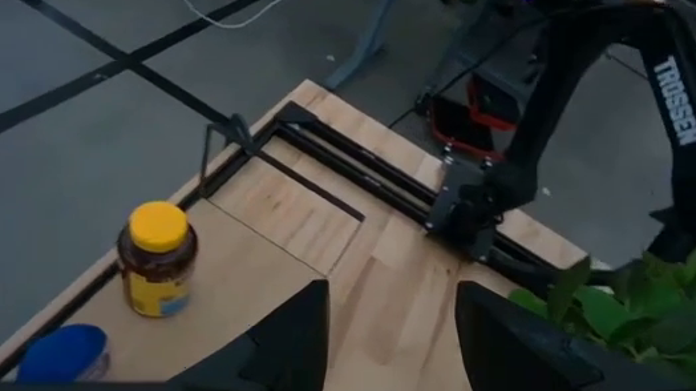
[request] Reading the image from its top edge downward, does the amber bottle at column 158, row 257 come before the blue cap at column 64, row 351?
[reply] Yes.
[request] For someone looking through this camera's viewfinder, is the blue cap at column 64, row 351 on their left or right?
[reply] Left.
